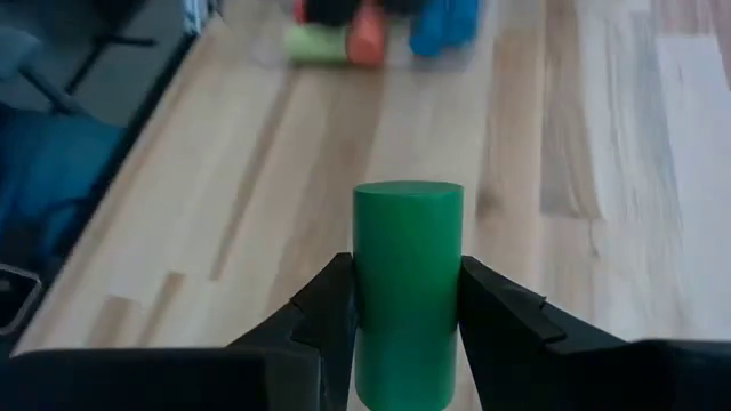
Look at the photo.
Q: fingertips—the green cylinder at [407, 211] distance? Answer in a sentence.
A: Measured from the fingertips, the green cylinder at [407, 211] is 28 millimeters away.
